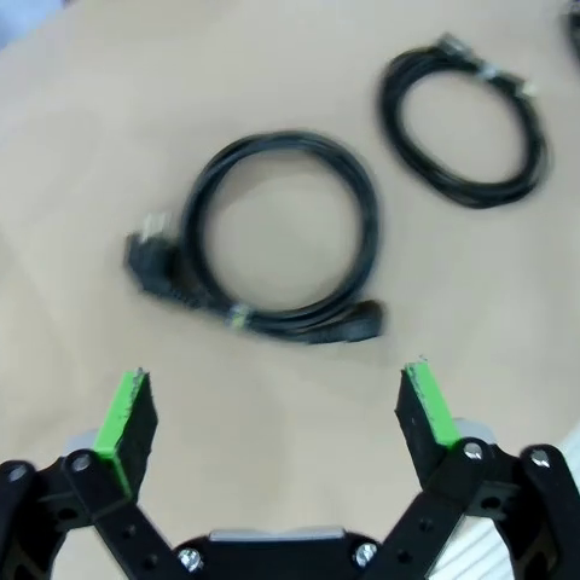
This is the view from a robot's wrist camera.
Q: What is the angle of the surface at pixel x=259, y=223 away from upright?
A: ~90°
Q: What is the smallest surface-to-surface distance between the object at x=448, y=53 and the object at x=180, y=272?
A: ~1.3 in
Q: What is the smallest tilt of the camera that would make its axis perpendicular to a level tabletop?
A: ~7°
